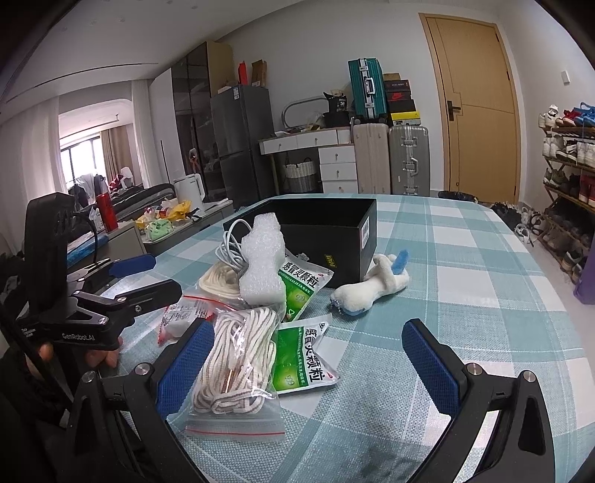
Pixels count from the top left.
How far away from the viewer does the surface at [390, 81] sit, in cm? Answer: Estimated at 150.0 cm.
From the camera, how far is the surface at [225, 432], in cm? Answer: The camera is 11.0 cm from the surface at [225, 432].
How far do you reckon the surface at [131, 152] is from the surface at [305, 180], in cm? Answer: Somewhere around 353.8 cm.
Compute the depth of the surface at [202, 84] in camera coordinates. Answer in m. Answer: It's about 2.023 m away.
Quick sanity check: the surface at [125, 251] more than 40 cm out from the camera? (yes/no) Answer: Yes.
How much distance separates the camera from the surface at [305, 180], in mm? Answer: Estimated at 2167 mm.
